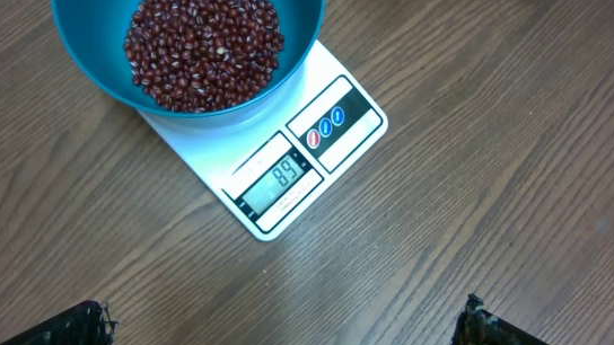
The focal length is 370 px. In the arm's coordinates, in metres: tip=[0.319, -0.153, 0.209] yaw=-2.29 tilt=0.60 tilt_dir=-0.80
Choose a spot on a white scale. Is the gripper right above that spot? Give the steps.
White scale: pixel (268, 152)
Spot straight below the gripper: (269, 269)
Error right in the image ≈ -0.004 m
Error up in the image ≈ 0.094 m
Image right, in the arm's axes = (cos(yaw), sin(yaw)) = (cos(-2.29), sin(-2.29)) = (-0.659, -0.752)
Image up, in the arm's axes = (-sin(yaw), cos(yaw)) = (0.752, -0.659)
Move = error right × image right + error up × image up = -0.004 × (-0.659, -0.752) + 0.094 × (0.752, -0.659) = (0.073, -0.059) m
New position = tip + move = (0.319, -0.153) + (0.073, -0.059) = (0.392, -0.212) m
Distance to move = √(0.073² + (-0.059)²) = 0.094 m
Lined up (within 0.02 m)? 0.094 ≥ 0.02, so no
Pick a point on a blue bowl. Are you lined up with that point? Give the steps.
Blue bowl: pixel (93, 11)
Spot straight below the gripper: (269, 269)
Error right in the image ≈ -0.125 m
Error up in the image ≈ 0.176 m
Image right, in the arm's axes = (cos(yaw), sin(yaw)) = (cos(-2.29), sin(-2.29)) = (-0.659, -0.752)
Image up, in the arm's axes = (-sin(yaw), cos(yaw)) = (0.752, -0.659)
Move = error right × image right + error up × image up = -0.125 × (-0.659, -0.752) + 0.176 × (0.752, -0.659) = (0.215, -0.022) m
New position = tip + move = (0.319, -0.153) + (0.215, -0.022) = (0.534, -0.175) m
Distance to move = √(0.215² + (-0.022)²) = 0.216 m
Lined up (within 0.02 m)? 0.216 ≥ 0.02, so no
